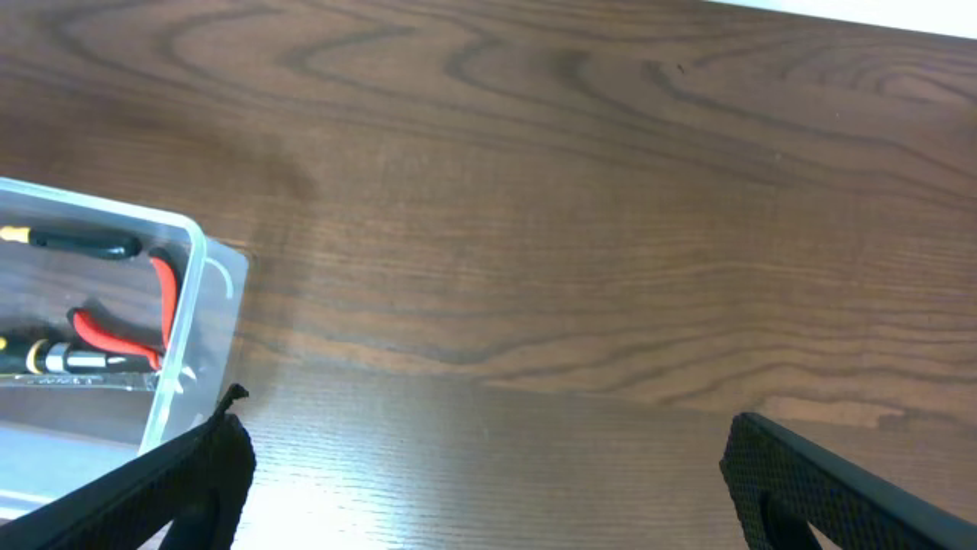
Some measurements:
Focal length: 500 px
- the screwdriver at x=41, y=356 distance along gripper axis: 8.6in
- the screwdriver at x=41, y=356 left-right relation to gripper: left
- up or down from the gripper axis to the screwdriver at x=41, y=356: down
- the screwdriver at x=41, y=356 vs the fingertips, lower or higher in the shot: higher
